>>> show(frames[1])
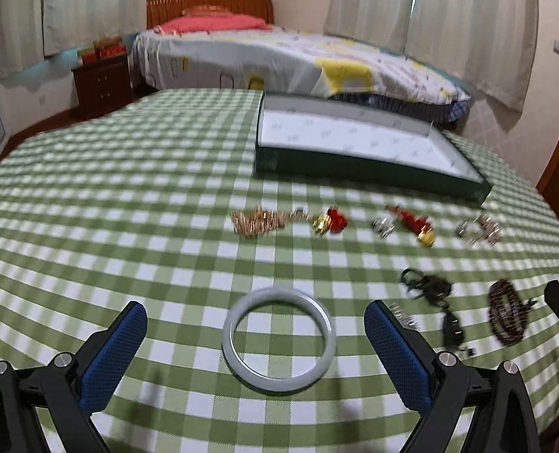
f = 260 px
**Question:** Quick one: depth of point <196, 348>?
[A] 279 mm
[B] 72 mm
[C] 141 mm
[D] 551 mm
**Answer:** C

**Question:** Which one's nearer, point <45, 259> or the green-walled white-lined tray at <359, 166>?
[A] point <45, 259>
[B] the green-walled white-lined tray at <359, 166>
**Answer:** A

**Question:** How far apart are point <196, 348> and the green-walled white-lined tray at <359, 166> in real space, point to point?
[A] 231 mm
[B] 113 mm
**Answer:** A

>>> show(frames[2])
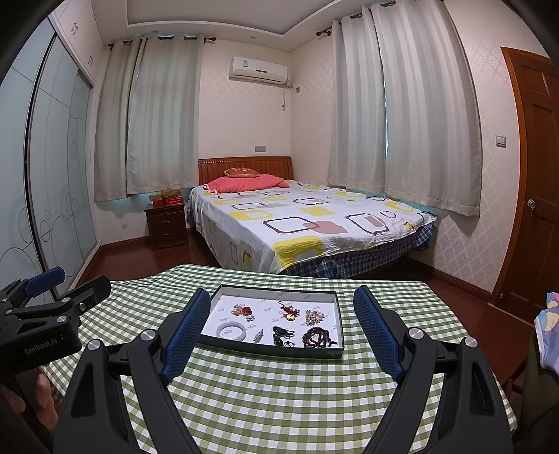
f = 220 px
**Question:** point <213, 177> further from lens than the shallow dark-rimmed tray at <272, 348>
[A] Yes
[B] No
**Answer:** A

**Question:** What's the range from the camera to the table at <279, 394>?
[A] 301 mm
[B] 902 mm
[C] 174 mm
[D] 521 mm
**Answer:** A

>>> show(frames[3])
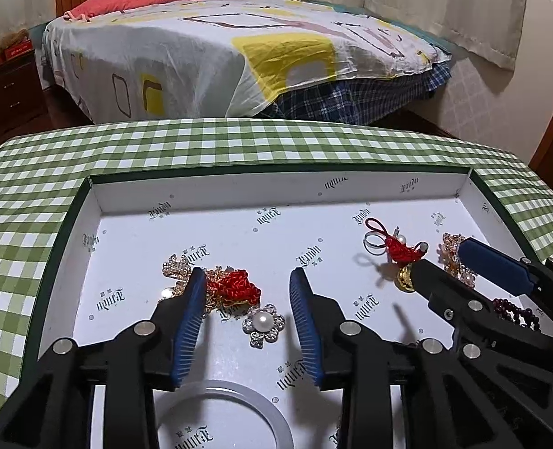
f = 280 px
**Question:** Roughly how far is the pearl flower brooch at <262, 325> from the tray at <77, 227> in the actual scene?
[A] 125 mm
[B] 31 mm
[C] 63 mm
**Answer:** A

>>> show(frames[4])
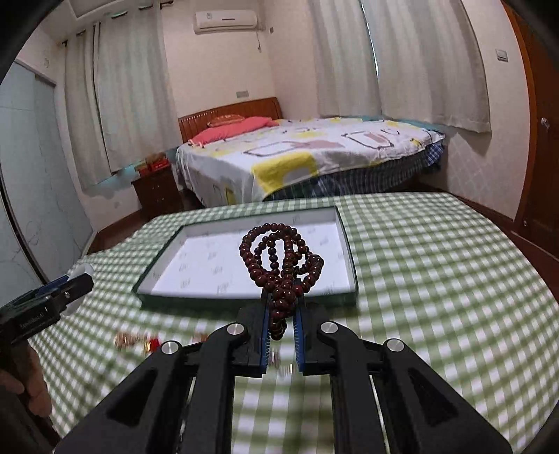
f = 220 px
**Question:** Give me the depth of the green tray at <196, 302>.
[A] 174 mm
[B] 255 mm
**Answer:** B

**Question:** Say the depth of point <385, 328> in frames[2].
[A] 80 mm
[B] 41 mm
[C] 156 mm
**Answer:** A

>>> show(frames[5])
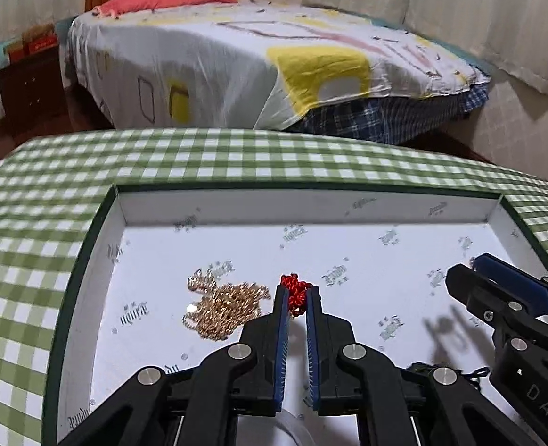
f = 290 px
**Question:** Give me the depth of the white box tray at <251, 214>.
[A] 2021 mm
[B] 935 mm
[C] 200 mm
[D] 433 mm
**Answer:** C

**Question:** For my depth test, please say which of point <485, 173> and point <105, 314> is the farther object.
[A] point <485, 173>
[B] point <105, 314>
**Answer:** A

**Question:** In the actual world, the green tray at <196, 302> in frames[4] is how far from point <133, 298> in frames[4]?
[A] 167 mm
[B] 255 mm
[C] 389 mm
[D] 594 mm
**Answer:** A

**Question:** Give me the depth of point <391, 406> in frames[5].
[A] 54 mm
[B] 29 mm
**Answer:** A

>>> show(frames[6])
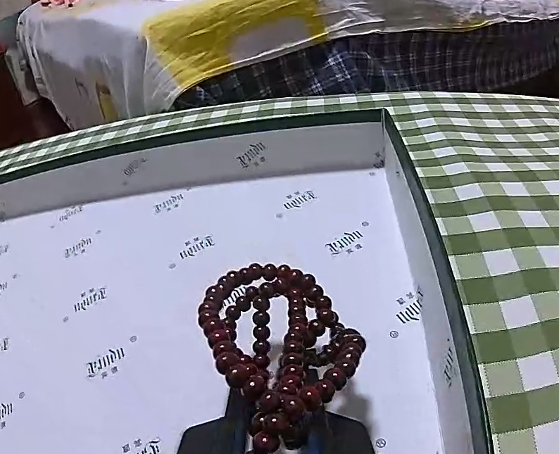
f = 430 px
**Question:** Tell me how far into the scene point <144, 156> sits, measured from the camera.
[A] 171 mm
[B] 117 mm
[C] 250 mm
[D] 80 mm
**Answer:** C

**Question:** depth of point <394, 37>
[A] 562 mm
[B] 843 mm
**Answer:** A

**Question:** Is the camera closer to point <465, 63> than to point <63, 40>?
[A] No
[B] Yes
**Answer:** B

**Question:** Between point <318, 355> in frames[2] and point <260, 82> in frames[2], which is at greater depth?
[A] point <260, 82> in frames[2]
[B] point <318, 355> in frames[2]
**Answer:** A

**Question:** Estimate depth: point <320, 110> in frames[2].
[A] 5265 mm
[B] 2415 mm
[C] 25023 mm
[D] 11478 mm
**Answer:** B

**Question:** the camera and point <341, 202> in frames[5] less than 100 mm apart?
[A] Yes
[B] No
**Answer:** B

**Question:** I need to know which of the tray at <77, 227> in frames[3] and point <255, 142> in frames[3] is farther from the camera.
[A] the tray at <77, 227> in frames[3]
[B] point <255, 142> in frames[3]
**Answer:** B

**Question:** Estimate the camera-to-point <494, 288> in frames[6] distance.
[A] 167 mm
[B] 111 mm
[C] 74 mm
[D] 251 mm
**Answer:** A

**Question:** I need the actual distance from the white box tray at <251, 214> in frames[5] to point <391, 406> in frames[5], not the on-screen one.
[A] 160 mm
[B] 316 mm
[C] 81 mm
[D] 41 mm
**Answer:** A

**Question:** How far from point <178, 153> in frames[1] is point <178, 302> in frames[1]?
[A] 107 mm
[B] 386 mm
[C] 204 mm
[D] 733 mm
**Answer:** C

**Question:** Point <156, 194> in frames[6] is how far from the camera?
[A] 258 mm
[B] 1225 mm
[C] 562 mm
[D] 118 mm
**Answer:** A

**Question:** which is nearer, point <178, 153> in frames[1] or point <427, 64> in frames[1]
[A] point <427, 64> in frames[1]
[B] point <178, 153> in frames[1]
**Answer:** B

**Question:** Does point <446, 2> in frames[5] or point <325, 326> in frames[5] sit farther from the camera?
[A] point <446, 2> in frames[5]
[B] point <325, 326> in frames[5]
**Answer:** A

